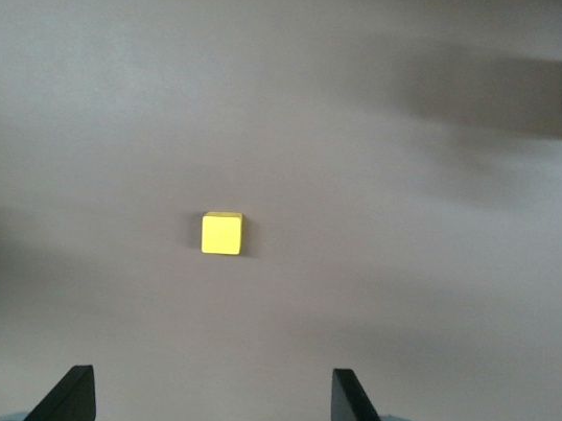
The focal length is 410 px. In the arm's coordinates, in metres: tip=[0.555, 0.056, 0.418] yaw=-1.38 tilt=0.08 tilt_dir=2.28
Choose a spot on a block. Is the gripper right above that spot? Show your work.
Block: pixel (221, 234)
Spot straight below the gripper: (252, 228)
Gap right in the picture ~ -0.039 m
Gap up in the picture ~ -0.001 m
Picture right, in the arm's axes = (cos(yaw), sin(yaw)) = (cos(-1.38), sin(-1.38)) = (0.190, -0.982)
Picture up, in the arm's axes = (-sin(yaw), cos(yaw)) = (0.982, 0.190)
Move = gap right * picture right + gap up * picture up = -0.039 * (0.190, -0.982) + (-0.001) * (0.982, 0.190) = (-0.008, 0.038) m
Goal = tip + move = (0.555, 0.056) + (-0.008, 0.038) = (0.547, 0.094) m
Distance to move = sqrt((-0.008)**2 + 0.038**2) = 0.039 m
Lined up (within 0.02 m)? 0.039 >= 0.02, so no
